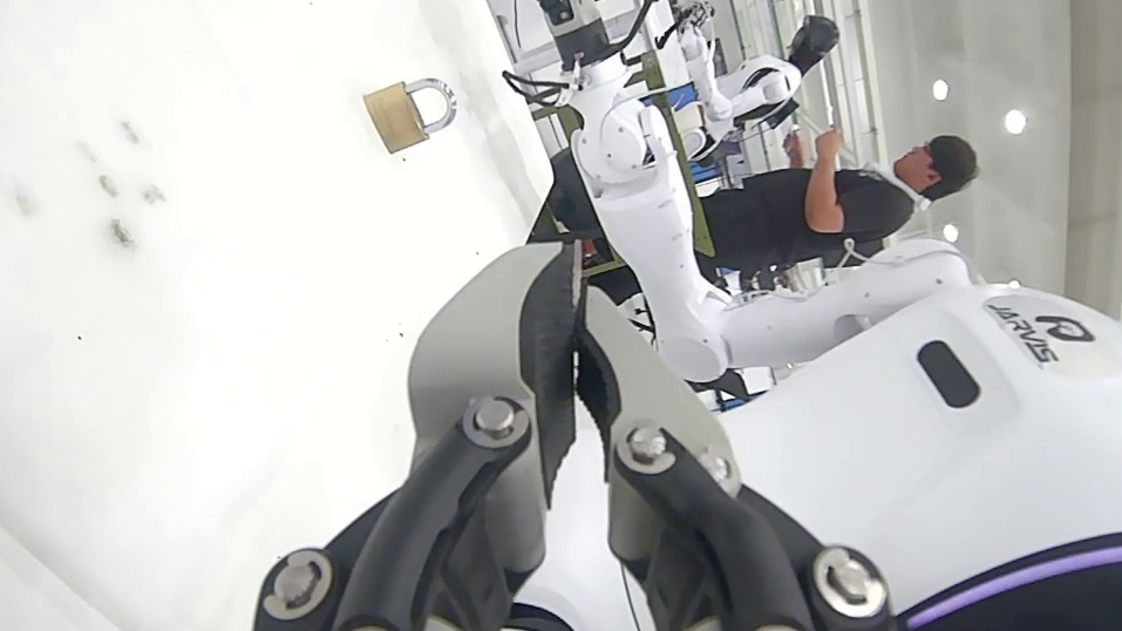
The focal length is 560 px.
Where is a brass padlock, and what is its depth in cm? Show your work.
Location: (401, 127)
Edges: (402, 83), (425, 138)
Size in pixels = sqrt((425 - 402)**2 + (138 - 83)**2) = 60 px
True size ~ 4.2 cm
Depth = focal length * true size / size in pixels = 560 * 4.2 / 60 = 39.2 cm
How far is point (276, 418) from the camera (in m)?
0.259
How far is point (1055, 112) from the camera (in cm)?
404.5
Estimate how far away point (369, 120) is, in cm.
40.8
